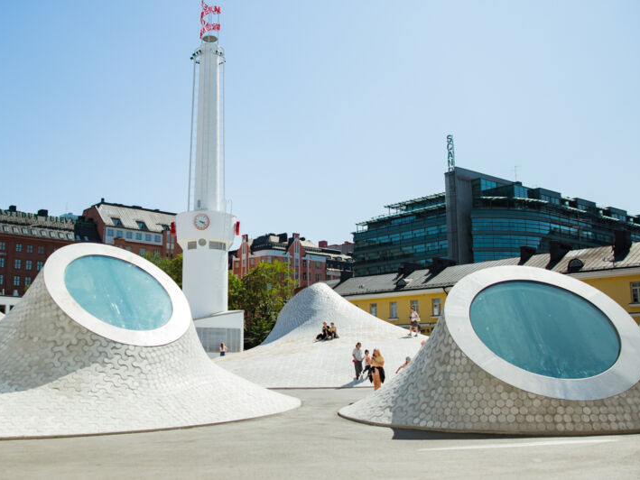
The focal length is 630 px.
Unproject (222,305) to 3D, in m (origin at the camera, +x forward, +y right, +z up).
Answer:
(51.33, -8.00, -5.36)

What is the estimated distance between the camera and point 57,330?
49.1 feet

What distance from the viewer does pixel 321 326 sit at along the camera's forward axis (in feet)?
132

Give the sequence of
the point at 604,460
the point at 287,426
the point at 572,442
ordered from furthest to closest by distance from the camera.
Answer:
the point at 287,426 > the point at 572,442 > the point at 604,460

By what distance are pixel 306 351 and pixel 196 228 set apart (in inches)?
755

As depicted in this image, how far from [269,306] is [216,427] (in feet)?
214

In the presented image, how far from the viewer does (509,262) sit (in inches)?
2363

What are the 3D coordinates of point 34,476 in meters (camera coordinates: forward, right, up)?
(8.36, -3.92, -3.27)

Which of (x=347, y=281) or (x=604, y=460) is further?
(x=347, y=281)

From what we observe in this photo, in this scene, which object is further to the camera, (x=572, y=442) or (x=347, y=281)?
(x=347, y=281)

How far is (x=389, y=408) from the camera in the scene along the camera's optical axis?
47.7ft

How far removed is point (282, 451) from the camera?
10784 millimetres

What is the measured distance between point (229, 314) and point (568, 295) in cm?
3586

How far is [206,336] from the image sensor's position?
155ft

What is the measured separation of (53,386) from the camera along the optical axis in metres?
14.1

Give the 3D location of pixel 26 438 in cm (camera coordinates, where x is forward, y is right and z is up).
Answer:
(1206, -583, -395)

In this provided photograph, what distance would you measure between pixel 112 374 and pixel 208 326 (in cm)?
3292

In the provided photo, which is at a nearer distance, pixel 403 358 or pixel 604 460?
pixel 604 460

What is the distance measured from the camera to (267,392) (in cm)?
1935

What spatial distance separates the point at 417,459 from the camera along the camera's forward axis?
9.85 m

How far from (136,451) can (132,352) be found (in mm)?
5069

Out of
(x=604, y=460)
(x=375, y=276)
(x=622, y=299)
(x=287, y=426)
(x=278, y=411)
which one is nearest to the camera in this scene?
(x=604, y=460)

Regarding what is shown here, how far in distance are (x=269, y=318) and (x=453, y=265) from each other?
82.3ft
